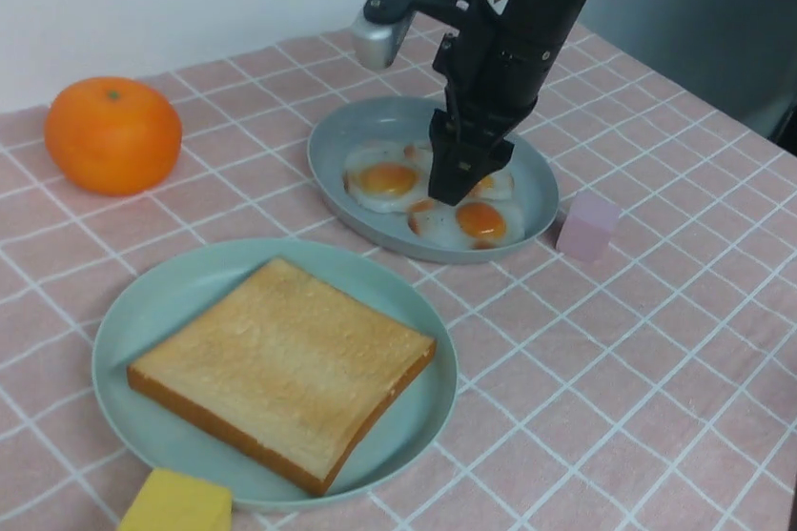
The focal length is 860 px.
the toast located at (282, 372) span across:
0.115 m.
